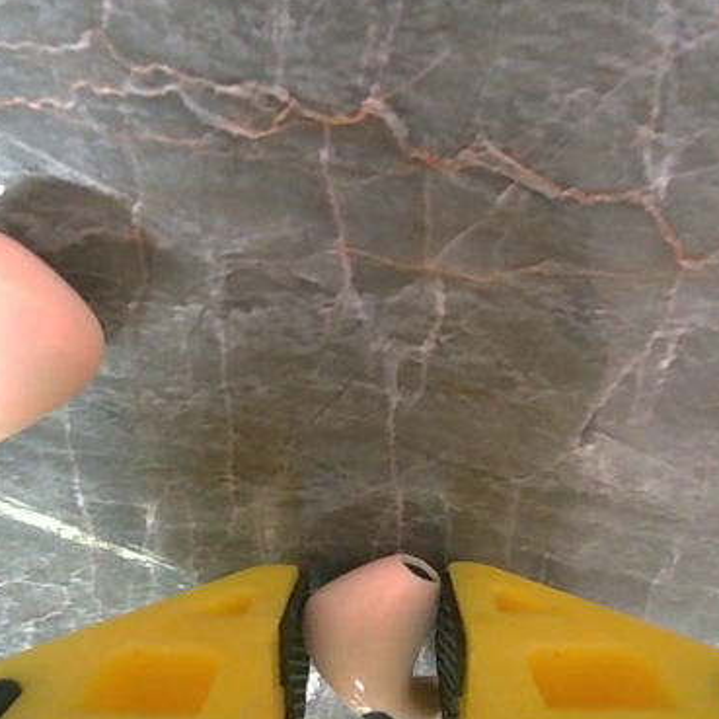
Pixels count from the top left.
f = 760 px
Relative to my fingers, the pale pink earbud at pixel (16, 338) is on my left.
